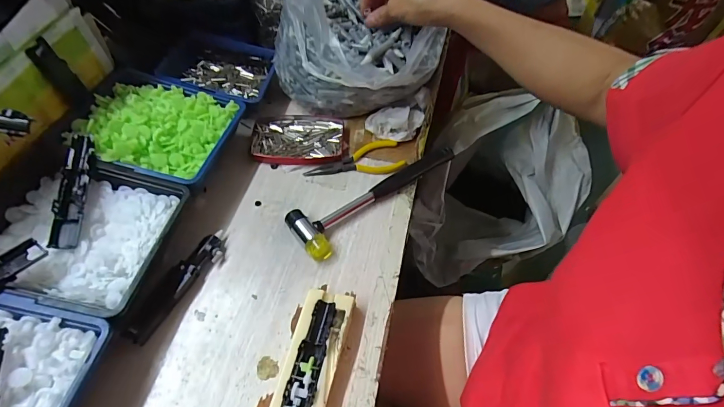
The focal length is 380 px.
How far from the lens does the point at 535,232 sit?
784mm

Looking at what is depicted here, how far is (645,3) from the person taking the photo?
1450 millimetres

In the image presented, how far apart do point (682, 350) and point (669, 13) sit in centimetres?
179.2

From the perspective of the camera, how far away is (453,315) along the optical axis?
48.9cm

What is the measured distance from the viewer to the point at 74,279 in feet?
1.133

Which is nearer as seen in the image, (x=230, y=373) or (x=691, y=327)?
(x=691, y=327)

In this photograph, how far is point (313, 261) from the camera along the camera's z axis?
1.351ft

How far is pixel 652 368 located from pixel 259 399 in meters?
0.286

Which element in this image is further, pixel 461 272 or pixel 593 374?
pixel 461 272

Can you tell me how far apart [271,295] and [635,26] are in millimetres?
1827

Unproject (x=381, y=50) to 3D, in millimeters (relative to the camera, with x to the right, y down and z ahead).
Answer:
(23, -180, 452)

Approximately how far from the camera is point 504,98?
0.675m

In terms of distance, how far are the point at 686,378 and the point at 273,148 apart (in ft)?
1.474

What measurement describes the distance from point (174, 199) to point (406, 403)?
380 millimetres

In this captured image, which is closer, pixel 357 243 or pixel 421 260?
pixel 357 243

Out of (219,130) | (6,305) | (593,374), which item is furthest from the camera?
(219,130)

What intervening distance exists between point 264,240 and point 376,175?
0.160m

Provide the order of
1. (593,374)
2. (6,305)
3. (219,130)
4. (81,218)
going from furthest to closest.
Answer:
(219,130)
(81,218)
(6,305)
(593,374)

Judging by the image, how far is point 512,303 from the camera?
1.483ft

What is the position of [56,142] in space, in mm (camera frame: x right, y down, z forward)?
(-324, -65, 407)

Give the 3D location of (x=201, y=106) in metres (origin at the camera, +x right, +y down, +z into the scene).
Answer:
(-0.191, -0.115, 0.458)

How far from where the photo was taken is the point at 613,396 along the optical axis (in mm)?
216

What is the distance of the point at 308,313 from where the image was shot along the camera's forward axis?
35.8cm
